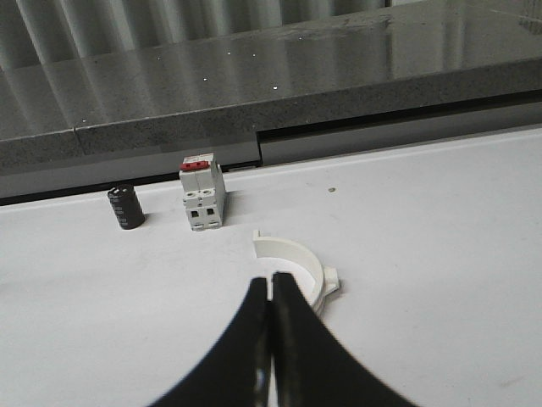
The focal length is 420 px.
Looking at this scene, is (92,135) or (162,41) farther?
(162,41)

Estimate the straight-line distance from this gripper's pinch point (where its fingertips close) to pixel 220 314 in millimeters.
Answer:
250

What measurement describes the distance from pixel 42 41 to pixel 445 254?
1.072 m

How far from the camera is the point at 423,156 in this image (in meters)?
0.534

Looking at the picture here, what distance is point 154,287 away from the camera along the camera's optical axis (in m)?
0.396

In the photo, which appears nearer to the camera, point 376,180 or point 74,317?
point 74,317

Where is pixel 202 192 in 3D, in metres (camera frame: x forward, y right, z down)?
(0.452, -0.071, -0.001)

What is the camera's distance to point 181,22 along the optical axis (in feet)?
3.382

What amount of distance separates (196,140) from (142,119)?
7.3cm

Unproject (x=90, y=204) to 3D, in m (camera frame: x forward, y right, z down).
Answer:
(0.560, -0.238, 0.015)

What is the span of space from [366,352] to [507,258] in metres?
0.157

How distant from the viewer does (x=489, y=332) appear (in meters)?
0.296

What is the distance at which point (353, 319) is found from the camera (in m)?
0.326

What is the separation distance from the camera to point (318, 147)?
1.899ft

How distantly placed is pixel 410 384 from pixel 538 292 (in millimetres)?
133

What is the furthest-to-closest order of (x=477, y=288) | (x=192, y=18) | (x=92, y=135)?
(x=192, y=18)
(x=92, y=135)
(x=477, y=288)

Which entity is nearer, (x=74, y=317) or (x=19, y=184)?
(x=74, y=317)

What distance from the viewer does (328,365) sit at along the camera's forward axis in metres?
0.071

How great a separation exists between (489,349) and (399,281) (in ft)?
0.280

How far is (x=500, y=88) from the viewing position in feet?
1.691

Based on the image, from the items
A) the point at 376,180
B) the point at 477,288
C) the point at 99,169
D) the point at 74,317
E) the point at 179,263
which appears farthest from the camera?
the point at 99,169

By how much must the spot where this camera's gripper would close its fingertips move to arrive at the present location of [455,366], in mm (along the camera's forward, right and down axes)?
(162, 121, 82)

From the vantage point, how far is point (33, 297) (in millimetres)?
412

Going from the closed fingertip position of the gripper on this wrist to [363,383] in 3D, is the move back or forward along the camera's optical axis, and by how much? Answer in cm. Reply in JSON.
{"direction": "back", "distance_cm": 5.1}

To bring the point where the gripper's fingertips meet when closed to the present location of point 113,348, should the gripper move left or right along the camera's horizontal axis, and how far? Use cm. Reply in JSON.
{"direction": "left", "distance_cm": 12.7}

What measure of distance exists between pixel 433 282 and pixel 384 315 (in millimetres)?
55

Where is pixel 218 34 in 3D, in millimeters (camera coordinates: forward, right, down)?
(1046, -123, -397)
